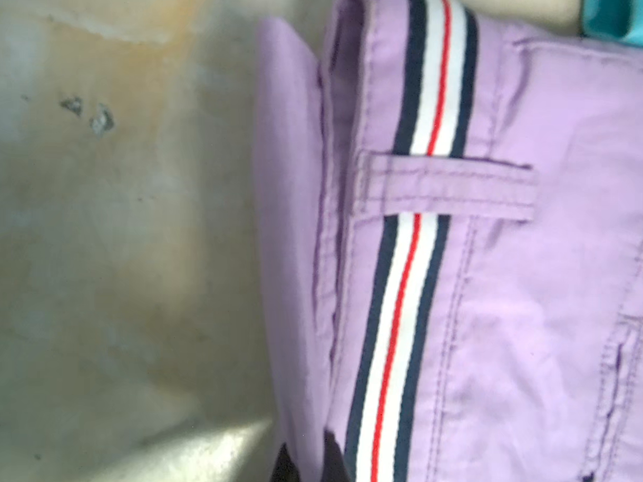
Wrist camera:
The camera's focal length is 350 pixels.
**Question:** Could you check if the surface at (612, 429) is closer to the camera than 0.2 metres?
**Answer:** Yes.

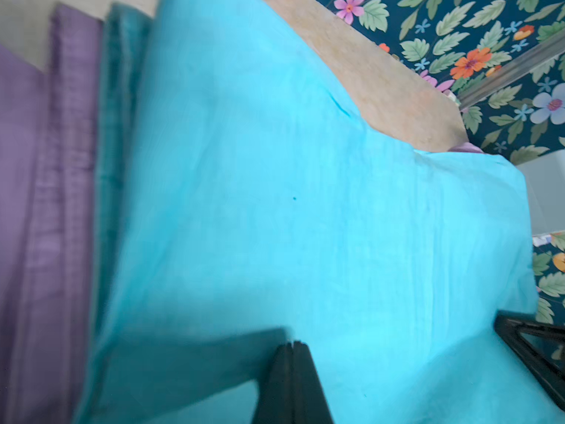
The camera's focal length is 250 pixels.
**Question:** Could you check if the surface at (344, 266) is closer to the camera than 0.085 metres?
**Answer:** No.

